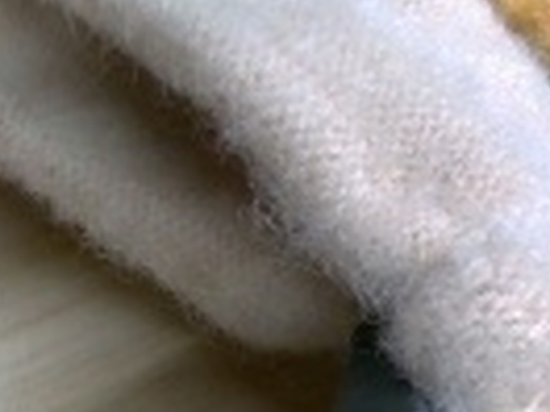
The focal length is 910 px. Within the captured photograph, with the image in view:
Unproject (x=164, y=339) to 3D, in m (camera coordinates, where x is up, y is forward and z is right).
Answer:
(-0.018, 0.125, -0.014)

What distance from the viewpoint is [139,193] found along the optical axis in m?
0.101

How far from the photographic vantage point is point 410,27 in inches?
3.39

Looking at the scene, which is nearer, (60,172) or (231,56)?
(231,56)

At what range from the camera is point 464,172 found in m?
0.082

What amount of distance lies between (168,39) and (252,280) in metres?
0.028

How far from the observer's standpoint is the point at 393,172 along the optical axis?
0.082 meters

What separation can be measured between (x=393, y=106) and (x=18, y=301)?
6.1 centimetres

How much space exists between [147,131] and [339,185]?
0.025 meters

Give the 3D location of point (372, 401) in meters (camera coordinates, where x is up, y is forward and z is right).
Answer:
(-0.018, 0.081, 0.009)

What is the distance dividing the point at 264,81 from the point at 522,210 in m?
0.026

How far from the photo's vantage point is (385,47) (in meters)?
0.084

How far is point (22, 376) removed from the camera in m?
0.117

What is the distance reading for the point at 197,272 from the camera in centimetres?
11.2

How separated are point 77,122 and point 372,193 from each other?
0.112 feet

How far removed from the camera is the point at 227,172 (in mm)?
97

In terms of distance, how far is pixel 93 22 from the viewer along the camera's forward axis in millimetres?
90

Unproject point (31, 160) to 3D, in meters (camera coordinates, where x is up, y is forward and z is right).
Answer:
(0.005, 0.122, -0.029)

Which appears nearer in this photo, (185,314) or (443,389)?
(443,389)

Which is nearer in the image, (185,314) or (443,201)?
(443,201)

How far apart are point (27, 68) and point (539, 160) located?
5.2 centimetres
